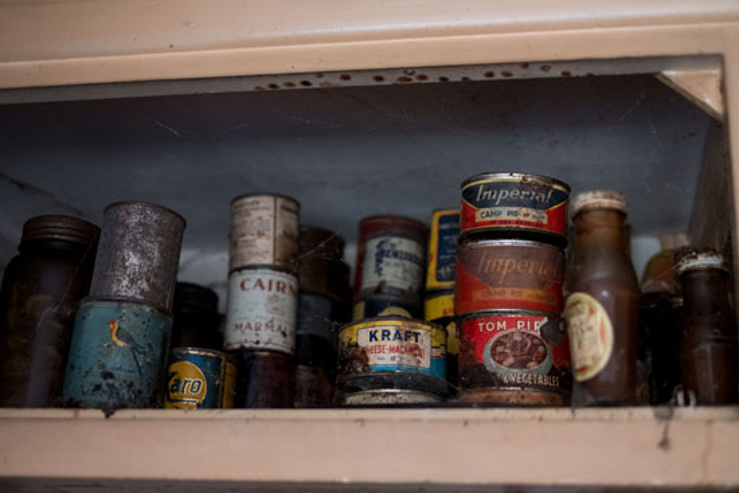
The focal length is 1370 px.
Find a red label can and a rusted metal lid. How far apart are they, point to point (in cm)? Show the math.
Red label can: pixel (515, 359), depth ≈ 106.5 cm
Rusted metal lid: pixel (61, 230), depth ≈ 123.0 cm
Offset across the image ≈ 40.2 cm
Depth offset = 123.0 − 106.5 = 16.5 cm
Distance = √(offset across the image² + depth offset²) = √(40.2² + 16.5²) = 43.5 cm
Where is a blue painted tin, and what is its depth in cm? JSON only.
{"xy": [117, 356], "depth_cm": 111.2}
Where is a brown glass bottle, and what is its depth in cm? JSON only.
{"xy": [602, 301], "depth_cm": 102.1}
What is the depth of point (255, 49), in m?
1.10
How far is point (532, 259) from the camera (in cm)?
109.2
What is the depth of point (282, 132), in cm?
128.2
